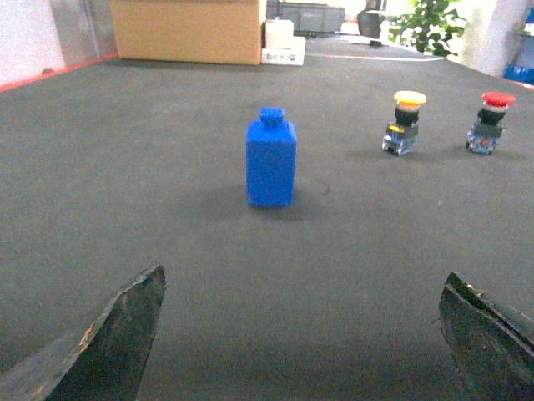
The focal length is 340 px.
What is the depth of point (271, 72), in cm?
100.8
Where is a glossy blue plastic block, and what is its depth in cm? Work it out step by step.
Position in the image: (271, 137)
Edges: (271, 108), (271, 205)
Size in the image = 205 - 108 = 97 px
Actual size ≈ 9.5 cm
Distance from the camera = focal length · actual size / size in the image = 340 · 9.5 / 97 = 33.3 cm
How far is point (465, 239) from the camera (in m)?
0.310
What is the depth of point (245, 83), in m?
0.850
